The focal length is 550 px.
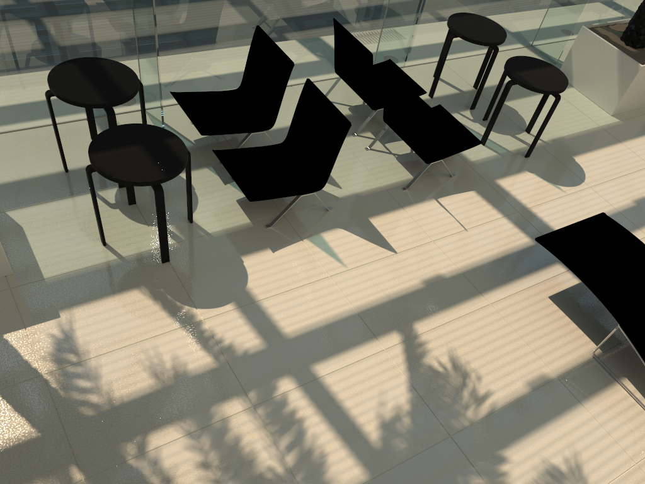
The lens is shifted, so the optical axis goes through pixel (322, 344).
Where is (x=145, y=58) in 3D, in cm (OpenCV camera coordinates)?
(-158, -256, 491)

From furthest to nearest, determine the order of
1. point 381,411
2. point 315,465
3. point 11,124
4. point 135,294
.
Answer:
point 11,124, point 135,294, point 381,411, point 315,465

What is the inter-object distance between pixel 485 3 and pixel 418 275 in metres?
4.35

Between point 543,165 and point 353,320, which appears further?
point 543,165

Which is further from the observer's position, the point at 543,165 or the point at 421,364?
the point at 543,165

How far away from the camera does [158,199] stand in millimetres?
3868

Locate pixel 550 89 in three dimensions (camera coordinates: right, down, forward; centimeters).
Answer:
(230, -256, 553)

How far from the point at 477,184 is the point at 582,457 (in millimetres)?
3036

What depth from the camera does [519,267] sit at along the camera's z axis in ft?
16.5

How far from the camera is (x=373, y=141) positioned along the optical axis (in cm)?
572

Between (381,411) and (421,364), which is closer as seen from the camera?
(381,411)

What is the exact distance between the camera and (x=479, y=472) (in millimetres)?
3740

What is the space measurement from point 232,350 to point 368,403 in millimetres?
1057

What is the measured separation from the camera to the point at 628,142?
672 centimetres

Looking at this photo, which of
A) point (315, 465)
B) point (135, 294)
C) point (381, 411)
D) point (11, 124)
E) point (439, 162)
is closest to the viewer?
point (315, 465)

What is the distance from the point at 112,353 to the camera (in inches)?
150

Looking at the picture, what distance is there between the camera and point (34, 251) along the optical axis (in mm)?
4237

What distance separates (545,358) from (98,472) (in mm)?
3416

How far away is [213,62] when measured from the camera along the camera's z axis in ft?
18.1

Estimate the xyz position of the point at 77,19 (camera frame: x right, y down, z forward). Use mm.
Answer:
(-2047, -2713, 4595)

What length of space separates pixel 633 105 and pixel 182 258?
6.33 metres

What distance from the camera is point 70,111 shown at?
5.14 metres

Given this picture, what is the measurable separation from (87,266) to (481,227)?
3.55m
